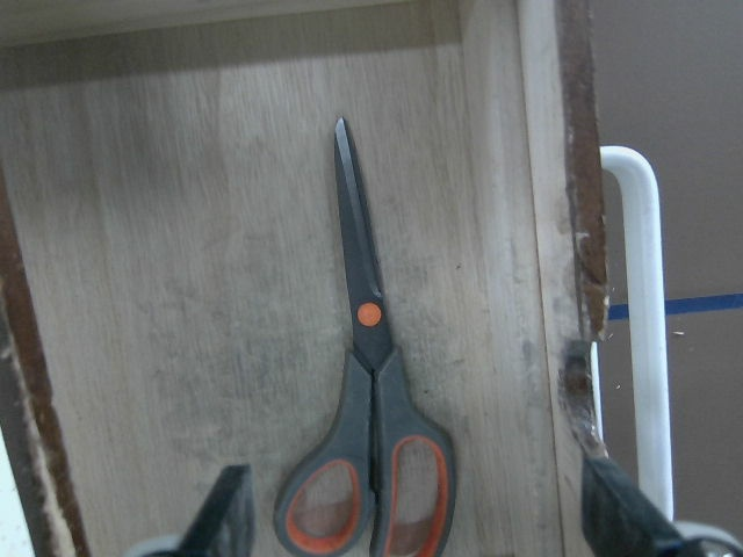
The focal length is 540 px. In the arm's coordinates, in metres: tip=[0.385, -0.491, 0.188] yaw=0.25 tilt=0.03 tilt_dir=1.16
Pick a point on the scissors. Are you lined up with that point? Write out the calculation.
Scissors: pixel (368, 384)
Where the gripper would land: (400, 403)
Gap right in the image: about -0.014 m
Gap up in the image: about 0.009 m
Image right, in the arm's axes = (cos(yaw), sin(yaw)) = (cos(0.25), sin(0.25)) = (0.969, 0.247)
Image up, in the arm's axes = (-sin(yaw), cos(yaw)) = (-0.247, 0.969)
Move = gap right * image right + gap up * image up = -0.014 * (0.969, 0.247) + 0.009 * (-0.247, 0.969) = (-0.016, 0.005) m
Target = tip + move = (0.385, -0.491) + (-0.016, 0.005) = (0.369, -0.486) m
Length of the move = sqrt((-0.016)^2 + 0.005^2) = 0.017 m
Lined up (within 0.02 m)? 0.017 < 0.02, so yes
